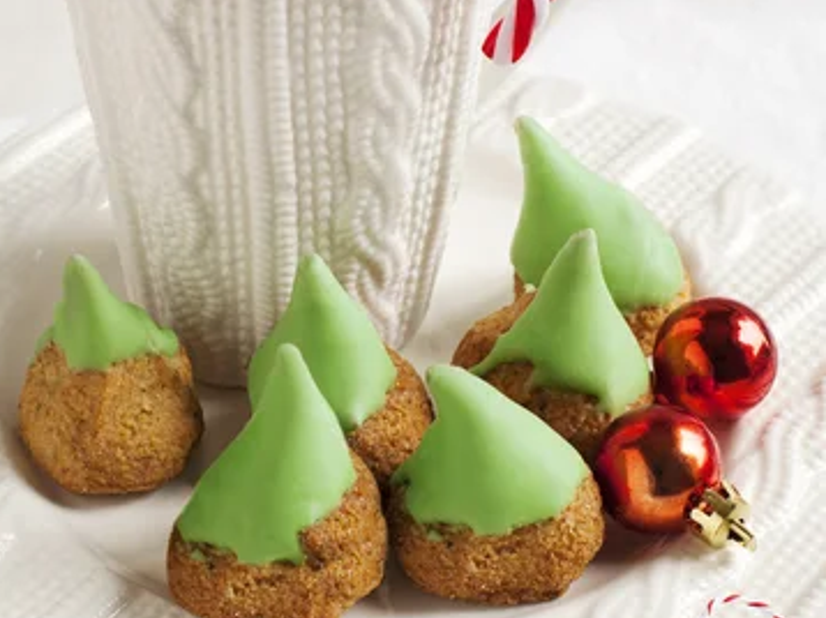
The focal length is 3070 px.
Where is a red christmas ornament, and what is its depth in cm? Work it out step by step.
Pixel: (670, 478)
Edges: (607, 432), (753, 543)
Apparent size = √((753 − 607)² + (543 − 432)²) = 183 px
True size ≈ 3.5 cm
Depth = focal length × true size / apparent size = 3070 × 3.5 / 183 = 58.7 cm
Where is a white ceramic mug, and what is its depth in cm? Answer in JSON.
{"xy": [298, 47], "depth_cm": 57.0}
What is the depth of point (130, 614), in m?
0.58
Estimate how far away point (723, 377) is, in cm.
60.8
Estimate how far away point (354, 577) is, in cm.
57.1
